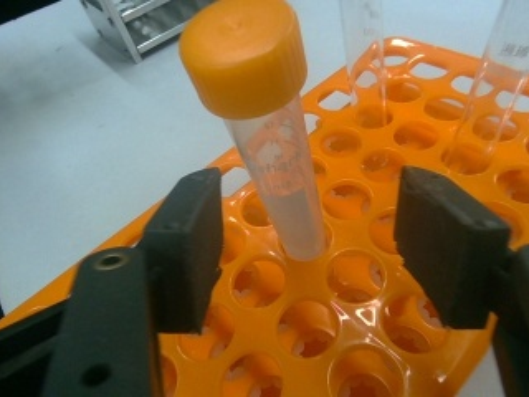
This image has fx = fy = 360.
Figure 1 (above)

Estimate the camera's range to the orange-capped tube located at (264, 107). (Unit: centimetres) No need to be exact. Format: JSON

{"value_cm": 6}

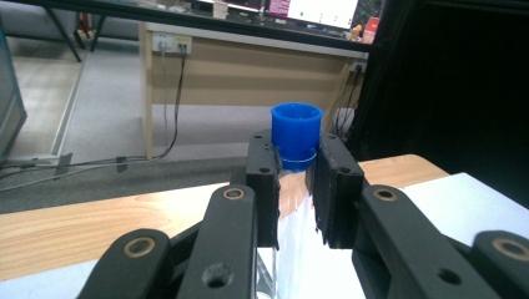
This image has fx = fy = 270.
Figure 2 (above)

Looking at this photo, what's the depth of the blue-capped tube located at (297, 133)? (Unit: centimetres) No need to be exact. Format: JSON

{"value_cm": 10}

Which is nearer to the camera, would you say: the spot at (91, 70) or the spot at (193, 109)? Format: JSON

{"value": "spot at (193, 109)"}

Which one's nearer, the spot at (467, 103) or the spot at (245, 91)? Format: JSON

{"value": "spot at (467, 103)"}

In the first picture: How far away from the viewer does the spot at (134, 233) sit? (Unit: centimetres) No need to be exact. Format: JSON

{"value_cm": 14}

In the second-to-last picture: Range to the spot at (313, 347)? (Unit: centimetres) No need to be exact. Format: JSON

{"value_cm": 11}

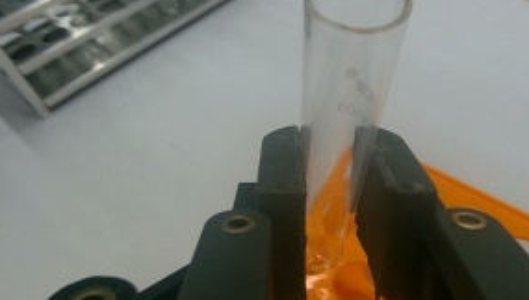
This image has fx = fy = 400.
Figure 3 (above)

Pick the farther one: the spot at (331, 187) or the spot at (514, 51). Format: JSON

{"value": "spot at (514, 51)"}

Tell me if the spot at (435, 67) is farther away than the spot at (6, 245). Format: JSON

{"value": true}

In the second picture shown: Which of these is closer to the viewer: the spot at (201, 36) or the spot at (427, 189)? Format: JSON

{"value": "spot at (427, 189)"}

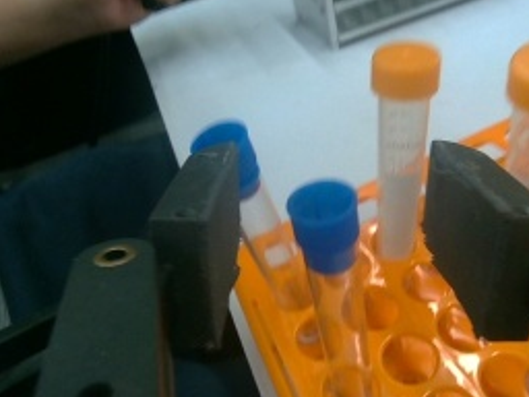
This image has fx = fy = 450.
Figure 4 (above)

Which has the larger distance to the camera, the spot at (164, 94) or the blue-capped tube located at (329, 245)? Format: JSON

{"value": "spot at (164, 94)"}

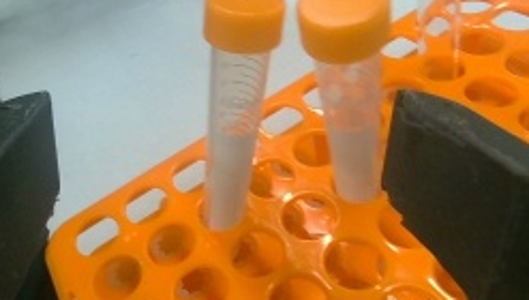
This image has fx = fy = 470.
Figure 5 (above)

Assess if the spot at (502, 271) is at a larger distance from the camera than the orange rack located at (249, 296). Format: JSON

{"value": false}

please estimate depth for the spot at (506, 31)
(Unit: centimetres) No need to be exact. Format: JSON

{"value_cm": 22}

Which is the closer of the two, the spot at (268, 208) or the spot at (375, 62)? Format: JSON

{"value": "spot at (375, 62)"}

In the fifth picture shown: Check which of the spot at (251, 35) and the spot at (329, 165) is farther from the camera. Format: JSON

{"value": "spot at (329, 165)"}

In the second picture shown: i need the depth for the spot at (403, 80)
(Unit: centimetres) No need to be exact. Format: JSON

{"value_cm": 133}

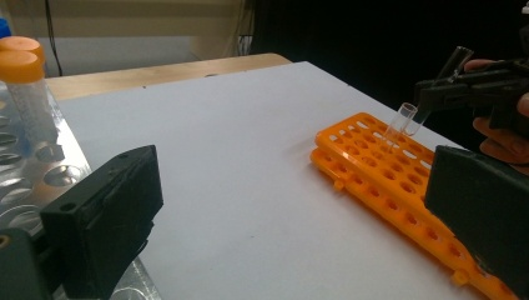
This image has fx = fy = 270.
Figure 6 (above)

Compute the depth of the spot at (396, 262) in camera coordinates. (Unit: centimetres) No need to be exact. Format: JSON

{"value_cm": 26}

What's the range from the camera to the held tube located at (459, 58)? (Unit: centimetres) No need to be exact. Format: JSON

{"value_cm": 26}

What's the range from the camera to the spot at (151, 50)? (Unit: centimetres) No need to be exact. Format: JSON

{"value_cm": 217}

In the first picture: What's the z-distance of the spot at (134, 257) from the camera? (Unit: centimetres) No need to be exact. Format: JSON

{"value_cm": 7}

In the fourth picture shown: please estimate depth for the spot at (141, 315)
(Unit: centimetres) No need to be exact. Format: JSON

{"value_cm": 6}

